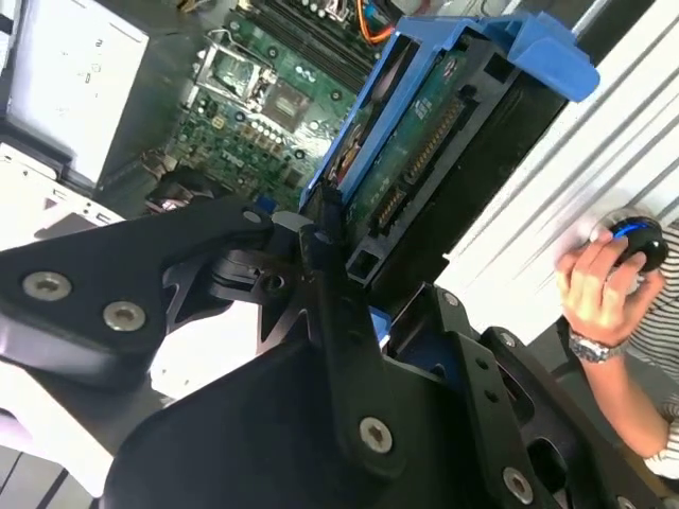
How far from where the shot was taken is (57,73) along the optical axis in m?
0.303

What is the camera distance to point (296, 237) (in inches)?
4.80

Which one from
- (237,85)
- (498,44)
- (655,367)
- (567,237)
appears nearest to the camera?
(498,44)

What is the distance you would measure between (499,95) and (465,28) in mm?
27

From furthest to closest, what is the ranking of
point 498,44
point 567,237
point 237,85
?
point 567,237
point 237,85
point 498,44

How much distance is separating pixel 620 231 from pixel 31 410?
555mm

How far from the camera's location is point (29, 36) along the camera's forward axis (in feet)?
0.954

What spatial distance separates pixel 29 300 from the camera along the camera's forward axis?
64mm

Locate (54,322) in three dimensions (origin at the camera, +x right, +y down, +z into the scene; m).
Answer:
(-0.043, 0.011, 0.063)

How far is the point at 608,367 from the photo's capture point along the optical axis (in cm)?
56.0

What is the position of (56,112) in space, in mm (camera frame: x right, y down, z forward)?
(-215, -106, 318)

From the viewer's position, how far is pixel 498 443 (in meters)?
0.077

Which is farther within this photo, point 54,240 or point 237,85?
point 237,85

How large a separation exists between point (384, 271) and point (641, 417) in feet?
2.287

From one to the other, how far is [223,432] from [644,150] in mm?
542

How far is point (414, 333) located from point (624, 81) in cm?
44.3

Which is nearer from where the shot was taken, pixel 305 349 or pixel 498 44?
pixel 305 349

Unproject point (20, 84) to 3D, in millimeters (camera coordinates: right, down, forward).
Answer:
(-235, -124, 308)

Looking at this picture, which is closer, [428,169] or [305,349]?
[305,349]

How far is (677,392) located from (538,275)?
0.442 metres

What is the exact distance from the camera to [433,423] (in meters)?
0.082

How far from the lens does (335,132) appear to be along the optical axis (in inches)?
17.80

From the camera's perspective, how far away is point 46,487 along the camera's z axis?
114.7cm
